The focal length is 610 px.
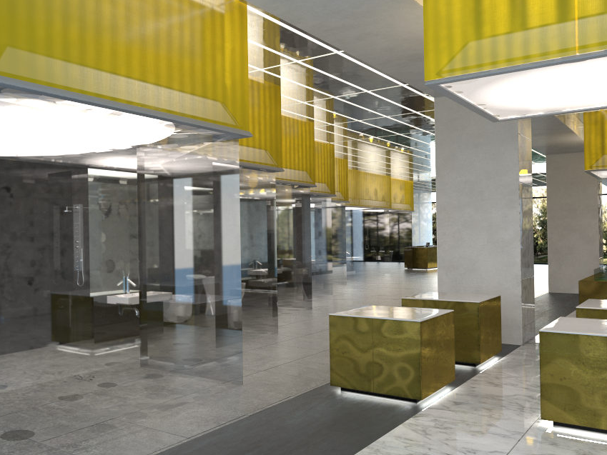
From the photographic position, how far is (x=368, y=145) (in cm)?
2579

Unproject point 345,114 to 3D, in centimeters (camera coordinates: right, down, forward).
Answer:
(117, -334, 1907)

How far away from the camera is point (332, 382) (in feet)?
30.6

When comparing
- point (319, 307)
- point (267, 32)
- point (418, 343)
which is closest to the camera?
point (418, 343)

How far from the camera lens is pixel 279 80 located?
1442 cm

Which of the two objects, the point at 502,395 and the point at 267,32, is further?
the point at 267,32

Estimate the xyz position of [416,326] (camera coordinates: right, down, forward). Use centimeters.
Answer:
(143, 132, 878)

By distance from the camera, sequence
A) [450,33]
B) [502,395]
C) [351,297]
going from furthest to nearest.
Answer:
[351,297] > [502,395] > [450,33]

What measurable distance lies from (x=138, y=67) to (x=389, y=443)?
5260 millimetres

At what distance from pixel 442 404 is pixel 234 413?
9.39 feet

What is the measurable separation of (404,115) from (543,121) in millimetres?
3536

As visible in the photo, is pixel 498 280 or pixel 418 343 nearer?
pixel 418 343

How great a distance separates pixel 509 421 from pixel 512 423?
0.27ft

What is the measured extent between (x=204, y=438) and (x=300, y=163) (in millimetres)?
13080

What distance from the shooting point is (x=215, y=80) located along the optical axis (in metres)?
8.86

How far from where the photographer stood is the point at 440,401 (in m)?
9.10

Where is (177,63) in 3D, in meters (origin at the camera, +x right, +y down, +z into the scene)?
(-1.65, -2.21, 8.08)

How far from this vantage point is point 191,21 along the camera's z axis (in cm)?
839

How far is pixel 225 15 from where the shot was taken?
913cm

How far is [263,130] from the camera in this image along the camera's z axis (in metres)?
14.2

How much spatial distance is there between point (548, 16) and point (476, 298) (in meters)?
5.74

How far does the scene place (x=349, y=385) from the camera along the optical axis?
9.19 m

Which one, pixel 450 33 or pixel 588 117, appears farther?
pixel 588 117
